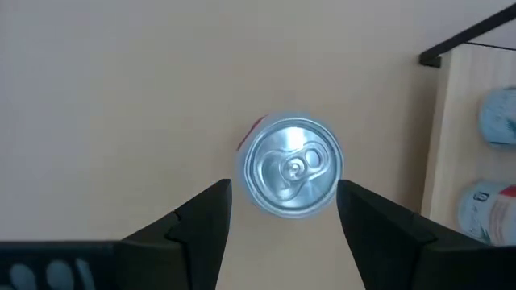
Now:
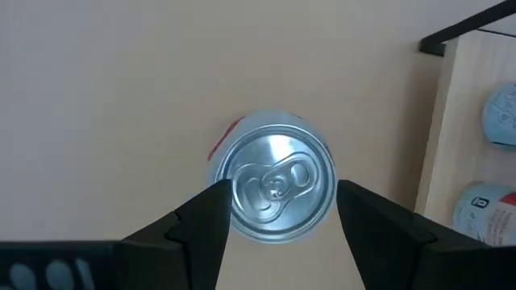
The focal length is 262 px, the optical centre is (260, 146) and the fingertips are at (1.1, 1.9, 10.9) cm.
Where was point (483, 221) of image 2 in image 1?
[484, 213]
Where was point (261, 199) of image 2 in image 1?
[282, 180]
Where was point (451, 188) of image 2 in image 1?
[454, 184]
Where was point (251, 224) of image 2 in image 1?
[272, 201]
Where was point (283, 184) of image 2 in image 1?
[300, 168]
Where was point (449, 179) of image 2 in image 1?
[452, 176]
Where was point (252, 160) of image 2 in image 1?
[274, 148]
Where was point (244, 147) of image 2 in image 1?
[267, 137]
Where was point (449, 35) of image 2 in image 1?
[444, 48]
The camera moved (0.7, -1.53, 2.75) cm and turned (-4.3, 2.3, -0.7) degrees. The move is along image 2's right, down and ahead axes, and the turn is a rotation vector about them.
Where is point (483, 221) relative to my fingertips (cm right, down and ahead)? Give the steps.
In image 1: (484, 213)
Lens distortion: small
Corrected for the turn = (484, 213) rotated by (4.3, -2.3, 0.7) degrees = (462, 193)
Shift in y = 193 - 221 = -28 px
Pixels from centre = 193 - 146 = 47 px
Depth = (focal length · move down - pixels from centre · move ahead) / shift = (262 · (-1.53) - 47 · 2.75) / (-28) = (-400.86 - 129.25) / (-28) = -530.11 / (-28) = 18.9 cm
Right of the camera ≈ 16.3 cm
Down from the camera ≈ 5.6 cm
From the fingertips = (right, down, depth) - fingertips = (16.3, 5.6, 18.9) - (1.1, 1.9, 10.9) = (15.2, 3.7, 8.0) cm
Would the fingertips close on that exact spot? no
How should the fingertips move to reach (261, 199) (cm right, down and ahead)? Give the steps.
In image 1: (282, 180)
Lens distortion: small
Corrected for the turn = (282, 180) rotated by (4.3, -2.3, 0.7) degrees = (271, 160)
Shift in y = 160 - 199 = -39 px
Pixels from centre = 160 - 146 = 14 px
Depth = (focal length · move down - pixels from centre · move ahead) / shift = (262 · (-1.53) - 14 · 2.75) / (-39) = (-400.86 - 38.5) / (-39) = -439.36 / (-39) = 11.3 cm
Right of the camera = (x - centre x) · depth / focal length = (261 - 260) · 11.3 / 262 = 0.0 cm
Down from the camera = (y - centre y) · depth / focal length = (199 - 146) · 11.3 / 262 = 2.3 cm
From the fingertips = (right, down, depth) - fingertips = (0.0, 2.3, 11.3) - (1.1, 1.9, 10.9) = (-1.1, 0.4, 0.4) cm
Would the fingertips close on that exact spot? yes
